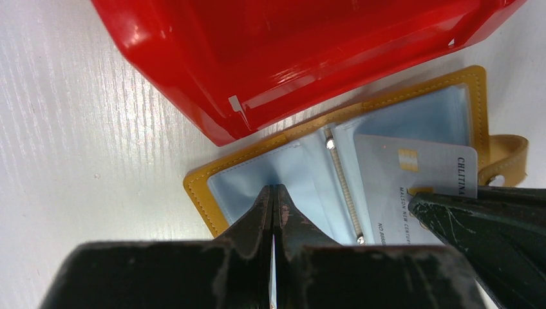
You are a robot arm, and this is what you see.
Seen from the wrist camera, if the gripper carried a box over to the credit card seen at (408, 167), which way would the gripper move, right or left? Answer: Right
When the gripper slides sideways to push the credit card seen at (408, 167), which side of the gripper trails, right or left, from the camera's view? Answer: Left
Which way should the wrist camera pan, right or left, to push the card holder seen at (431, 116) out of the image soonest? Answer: Left
